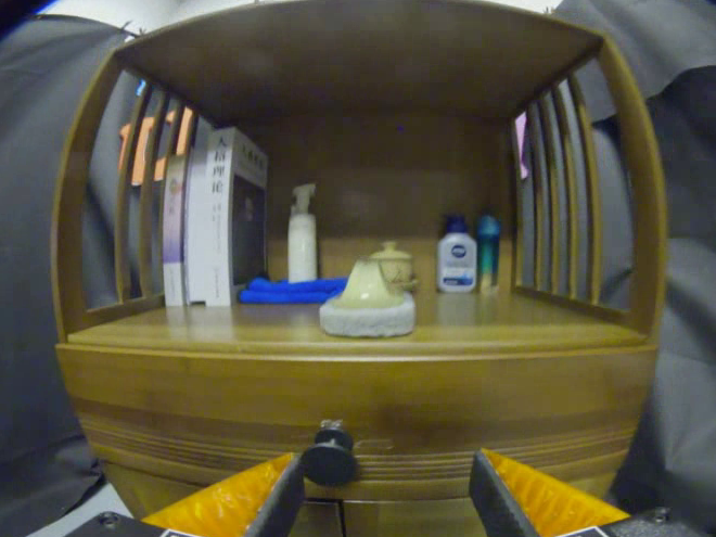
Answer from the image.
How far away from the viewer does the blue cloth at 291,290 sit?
451 millimetres

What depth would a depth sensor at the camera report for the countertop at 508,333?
267 millimetres

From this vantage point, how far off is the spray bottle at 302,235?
556 millimetres

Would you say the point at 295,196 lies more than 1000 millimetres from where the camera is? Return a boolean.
False

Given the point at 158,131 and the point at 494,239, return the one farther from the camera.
The point at 494,239

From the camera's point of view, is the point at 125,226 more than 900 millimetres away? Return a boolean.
False

